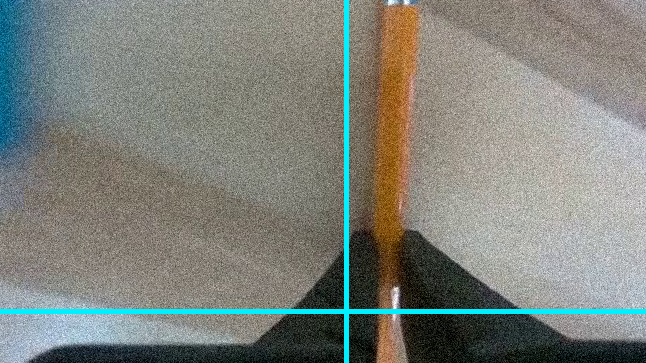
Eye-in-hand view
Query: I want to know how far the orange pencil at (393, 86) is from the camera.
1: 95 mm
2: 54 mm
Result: 1
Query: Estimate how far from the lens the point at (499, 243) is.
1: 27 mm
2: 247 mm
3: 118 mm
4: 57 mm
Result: 3
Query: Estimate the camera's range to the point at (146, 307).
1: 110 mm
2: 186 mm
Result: 1
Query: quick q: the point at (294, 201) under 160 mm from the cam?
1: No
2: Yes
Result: 2
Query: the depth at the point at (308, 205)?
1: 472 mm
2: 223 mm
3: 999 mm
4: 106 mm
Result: 4
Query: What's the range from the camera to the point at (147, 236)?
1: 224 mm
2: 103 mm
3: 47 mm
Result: 2
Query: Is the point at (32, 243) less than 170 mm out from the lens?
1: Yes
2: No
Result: 1
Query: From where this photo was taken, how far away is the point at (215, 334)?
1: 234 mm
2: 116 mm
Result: 2
